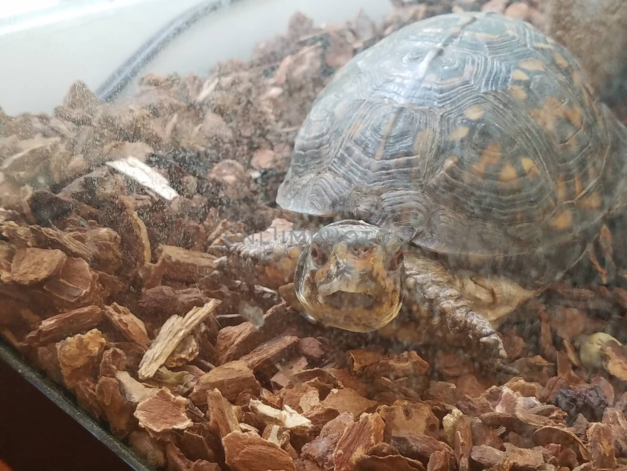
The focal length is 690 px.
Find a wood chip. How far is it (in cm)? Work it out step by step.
Location: (173, 337)
Opposite edges: (138, 373), (211, 300)
Size in the image = √((211 − 138)² + (373 − 300)²) = 103 px
Actual size ≈ 2.9 cm
Distance from the camera = focal length × actual size ÷ size in the image = 690 × 2.9 ÷ 103 = 19.4 cm
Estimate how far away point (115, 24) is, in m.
0.241
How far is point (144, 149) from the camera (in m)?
0.222
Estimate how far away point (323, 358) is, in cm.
20.7
